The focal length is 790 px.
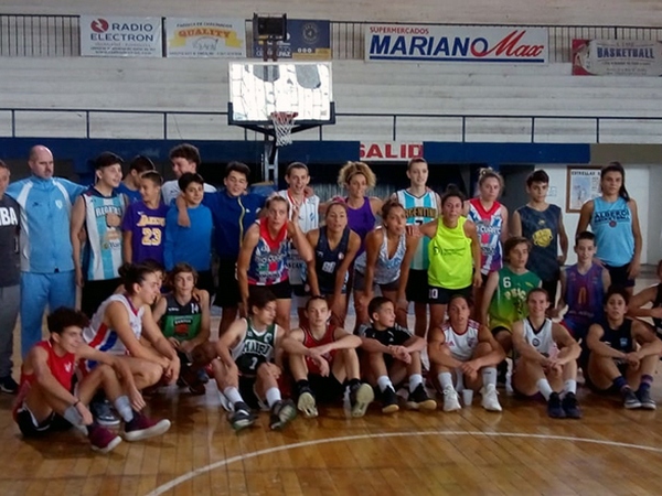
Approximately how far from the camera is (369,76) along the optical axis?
19.0m

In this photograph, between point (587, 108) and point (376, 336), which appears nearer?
point (376, 336)

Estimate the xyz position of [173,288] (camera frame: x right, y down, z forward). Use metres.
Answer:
(-1.13, 0.29, 5.63)

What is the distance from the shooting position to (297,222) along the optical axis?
6.19m

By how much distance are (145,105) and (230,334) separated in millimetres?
13660

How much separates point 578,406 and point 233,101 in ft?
23.8

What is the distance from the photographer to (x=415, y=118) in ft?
59.6

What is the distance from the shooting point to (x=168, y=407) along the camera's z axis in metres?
5.54

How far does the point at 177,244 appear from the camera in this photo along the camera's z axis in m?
5.90

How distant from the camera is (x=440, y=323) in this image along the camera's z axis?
602 centimetres

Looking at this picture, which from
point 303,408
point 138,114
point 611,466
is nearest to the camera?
point 611,466

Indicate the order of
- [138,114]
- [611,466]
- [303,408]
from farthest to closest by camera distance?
[138,114] > [303,408] > [611,466]

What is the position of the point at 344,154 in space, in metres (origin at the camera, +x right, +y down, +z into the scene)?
(0.28, -1.92, 16.22)

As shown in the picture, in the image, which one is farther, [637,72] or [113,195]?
[637,72]

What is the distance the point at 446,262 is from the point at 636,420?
68.4 inches

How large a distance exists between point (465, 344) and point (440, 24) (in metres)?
15.1

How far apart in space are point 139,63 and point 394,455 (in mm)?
15830

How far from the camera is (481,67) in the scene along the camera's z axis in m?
19.3

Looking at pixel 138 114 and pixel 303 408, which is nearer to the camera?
pixel 303 408

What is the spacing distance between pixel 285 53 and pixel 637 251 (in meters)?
10.7

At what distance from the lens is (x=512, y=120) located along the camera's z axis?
18418mm

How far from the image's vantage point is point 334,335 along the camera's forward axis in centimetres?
550

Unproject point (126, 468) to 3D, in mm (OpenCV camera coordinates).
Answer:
(-1081, 1168, 4154)
